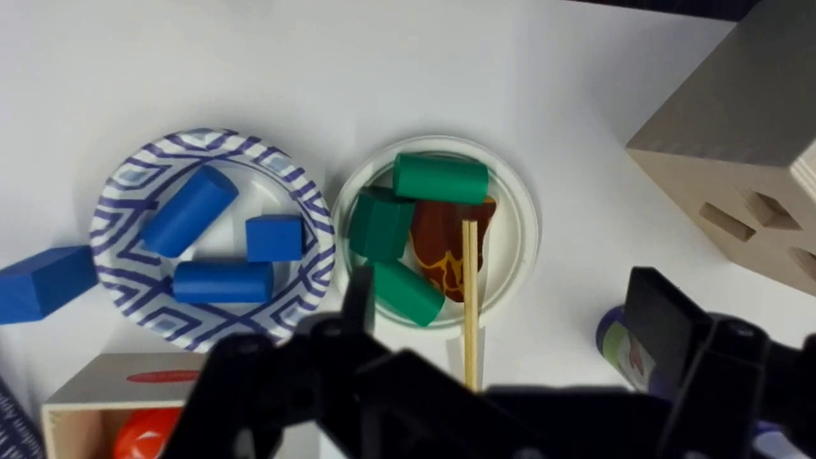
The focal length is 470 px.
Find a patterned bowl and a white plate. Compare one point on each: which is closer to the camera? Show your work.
Patterned bowl: at (273, 183), depth ~ 32.0 cm
White plate: at (511, 238), depth ~ 35.7 cm
Depths: 32.0 < 35.7
Closer to the camera: patterned bowl
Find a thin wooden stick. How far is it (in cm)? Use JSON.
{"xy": [468, 225], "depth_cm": 30.9}
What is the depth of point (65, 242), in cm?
32.9
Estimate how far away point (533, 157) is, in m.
0.350
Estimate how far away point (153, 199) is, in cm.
30.4
